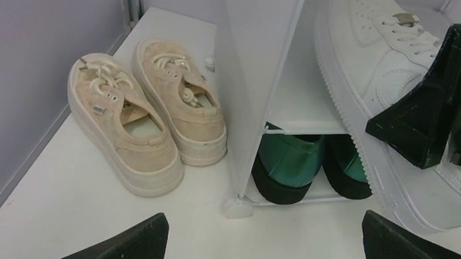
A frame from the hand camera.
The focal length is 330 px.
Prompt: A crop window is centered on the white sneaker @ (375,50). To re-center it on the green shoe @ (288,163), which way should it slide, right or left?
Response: Left.

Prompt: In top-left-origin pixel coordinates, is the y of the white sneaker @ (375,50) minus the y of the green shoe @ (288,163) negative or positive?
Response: Negative.

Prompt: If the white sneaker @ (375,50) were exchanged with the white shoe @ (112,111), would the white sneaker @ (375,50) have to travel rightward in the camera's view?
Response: No.

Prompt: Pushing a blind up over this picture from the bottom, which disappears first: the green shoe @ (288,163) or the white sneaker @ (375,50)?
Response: The green shoe.

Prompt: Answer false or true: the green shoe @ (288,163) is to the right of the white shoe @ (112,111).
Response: True.

